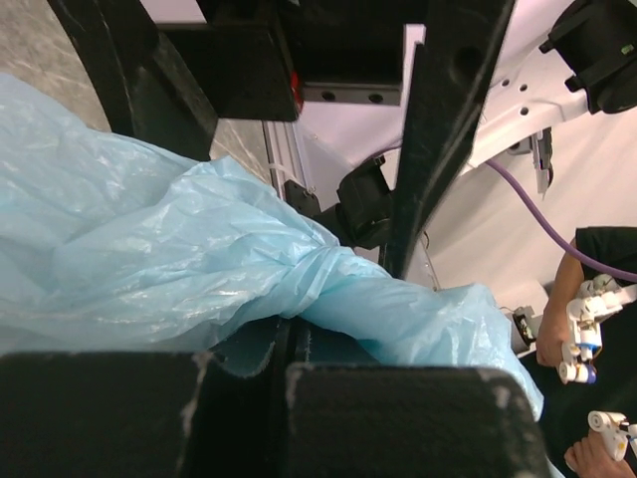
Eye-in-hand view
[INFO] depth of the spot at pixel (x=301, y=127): 71 centimetres
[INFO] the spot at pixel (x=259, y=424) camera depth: 5 centimetres
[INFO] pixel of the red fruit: not in view
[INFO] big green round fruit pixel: not in frame
